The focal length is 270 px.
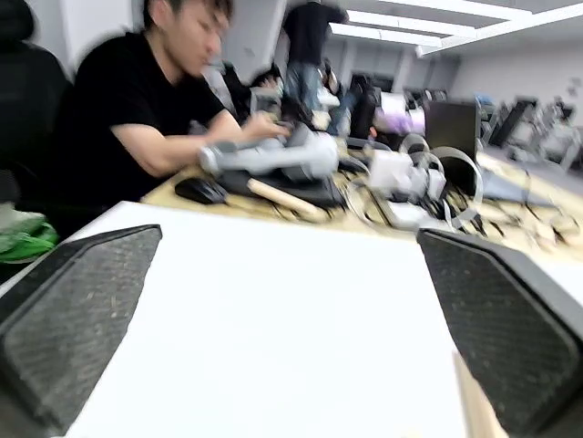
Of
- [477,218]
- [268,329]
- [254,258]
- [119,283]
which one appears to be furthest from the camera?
[477,218]

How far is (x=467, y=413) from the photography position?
0.686 feet

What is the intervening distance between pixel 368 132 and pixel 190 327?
3.366ft

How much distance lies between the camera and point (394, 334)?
27.2 centimetres

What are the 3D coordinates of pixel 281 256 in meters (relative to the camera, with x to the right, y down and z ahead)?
(-0.013, 0.040, 0.364)

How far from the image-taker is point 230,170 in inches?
22.38

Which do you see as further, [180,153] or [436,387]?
[180,153]

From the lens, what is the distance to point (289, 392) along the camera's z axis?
0.208 meters

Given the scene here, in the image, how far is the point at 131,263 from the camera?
77 mm

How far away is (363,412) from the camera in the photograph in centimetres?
20.2

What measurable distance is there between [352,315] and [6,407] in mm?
276

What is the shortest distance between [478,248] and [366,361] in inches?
8.20

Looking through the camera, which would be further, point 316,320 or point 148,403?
point 316,320

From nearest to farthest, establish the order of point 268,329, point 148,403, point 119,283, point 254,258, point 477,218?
point 119,283, point 148,403, point 268,329, point 254,258, point 477,218

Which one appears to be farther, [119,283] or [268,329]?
[268,329]

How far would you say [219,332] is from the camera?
24.8 centimetres

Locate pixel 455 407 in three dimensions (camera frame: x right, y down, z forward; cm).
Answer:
(12.8, 14.0, 21.4)

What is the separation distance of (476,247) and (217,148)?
540 mm

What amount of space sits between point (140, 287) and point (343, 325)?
0.230m

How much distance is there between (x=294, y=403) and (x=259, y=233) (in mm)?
246

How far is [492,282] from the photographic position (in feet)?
0.198

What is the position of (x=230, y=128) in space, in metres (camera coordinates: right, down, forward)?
(-0.179, -0.291, 0.818)

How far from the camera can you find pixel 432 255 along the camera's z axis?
0.085 m
